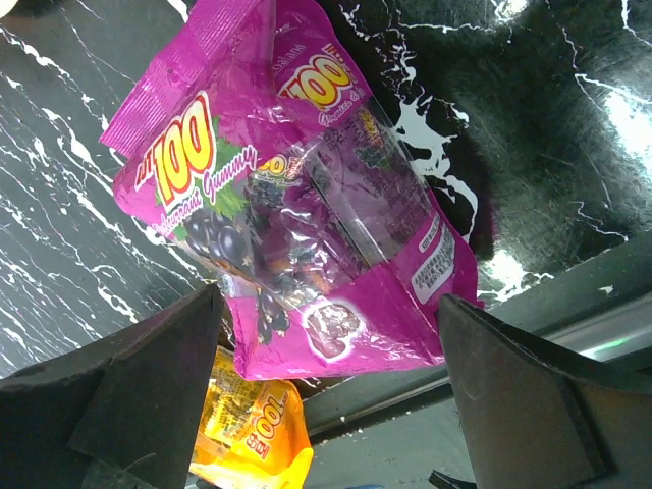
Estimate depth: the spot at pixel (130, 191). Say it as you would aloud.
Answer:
Nineteen centimetres.
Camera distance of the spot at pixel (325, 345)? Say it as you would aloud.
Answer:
Sixteen centimetres.
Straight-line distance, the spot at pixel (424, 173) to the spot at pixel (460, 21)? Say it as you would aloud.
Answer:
Six centimetres.
